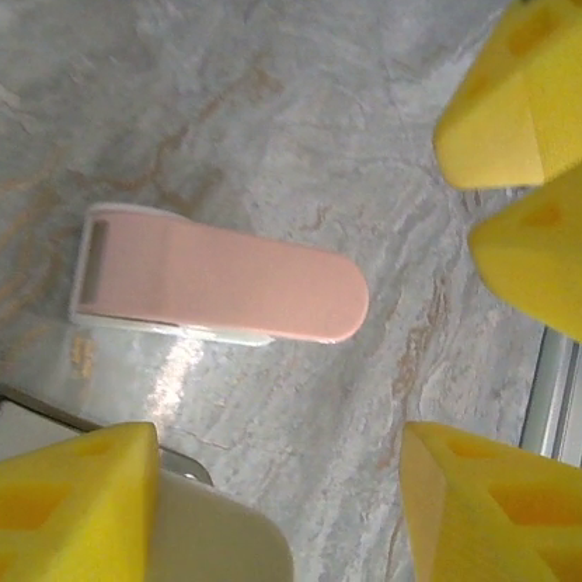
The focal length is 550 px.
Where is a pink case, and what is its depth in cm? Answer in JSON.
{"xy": [163, 269], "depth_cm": 11.6}
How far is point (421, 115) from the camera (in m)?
0.22
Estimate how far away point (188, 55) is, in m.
0.16
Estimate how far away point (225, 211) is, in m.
0.16
